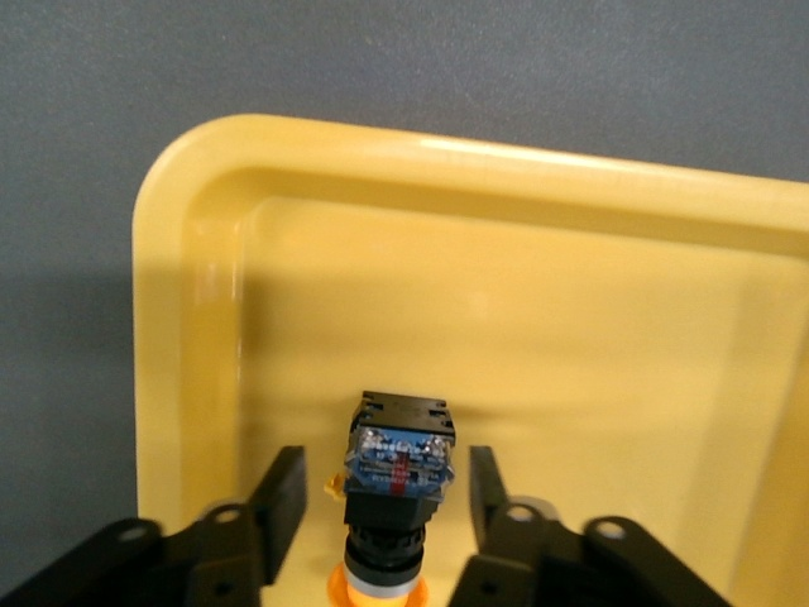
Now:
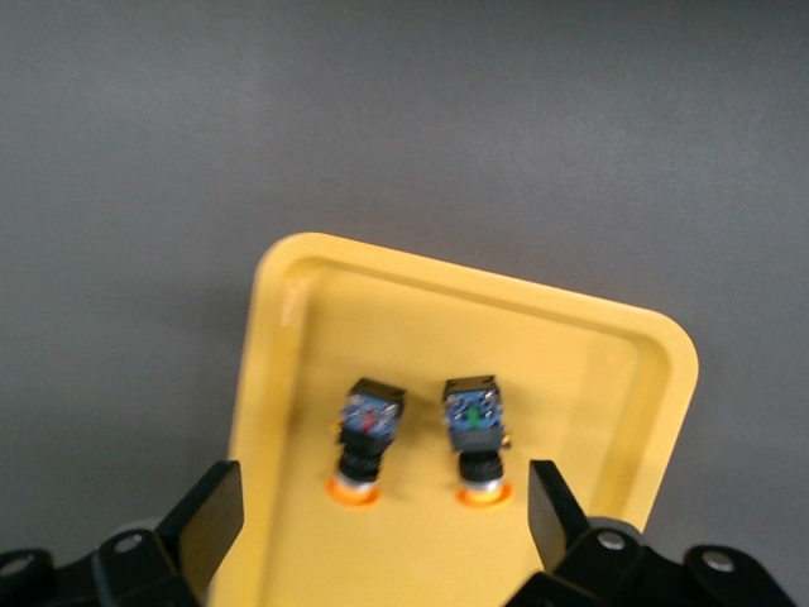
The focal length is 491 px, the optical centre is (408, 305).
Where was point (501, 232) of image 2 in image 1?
[589, 98]
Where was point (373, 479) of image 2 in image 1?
[413, 573]
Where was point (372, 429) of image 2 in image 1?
[410, 485]
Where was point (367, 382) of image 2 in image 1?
[378, 403]
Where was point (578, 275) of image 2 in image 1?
[720, 163]
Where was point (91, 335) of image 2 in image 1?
out of view
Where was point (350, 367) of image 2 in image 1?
[342, 377]
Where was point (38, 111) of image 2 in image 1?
out of view
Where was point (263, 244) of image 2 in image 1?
[142, 169]
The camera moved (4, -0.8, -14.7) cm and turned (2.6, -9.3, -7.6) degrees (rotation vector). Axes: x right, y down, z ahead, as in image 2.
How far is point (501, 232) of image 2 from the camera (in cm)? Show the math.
Match in image 1: (589, 98)
Lens distortion: small
Corrected for the turn = (589, 98) rotated by (-2.6, 9.3, 7.6) degrees = (709, 141)
Parallax in x = 709 − 501 = 208 px
Pixels from centre = 709 − 408 = 301 px
Depth = (focal length × move right − pixels from centre × move ahead) / parallax = (491 × 4 − 301 × (-14.7)) / 208 = (1964 − (-4424.7)) / 208 = 6388.7 / 208 = 30.7 cm
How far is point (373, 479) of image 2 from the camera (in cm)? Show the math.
Match in image 1: (413, 573)
Lens distortion: small
Corrected for the turn = (413, 573) rotated by (-2.6, 9.3, 7.6) degrees = (456, 609)
Parallax in y = 609 − 479 = 130 px
Pixels from centre = 609 − 305 = 304 px
Depth = (focal length × move down − pixels from centre × move ahead) / parallax = (491 × (-0.8) − 304 × (-14.7)) / 130 = (-392.8 − (-4468.8)) / 130 = 4076 / 130 = 31.4 cm
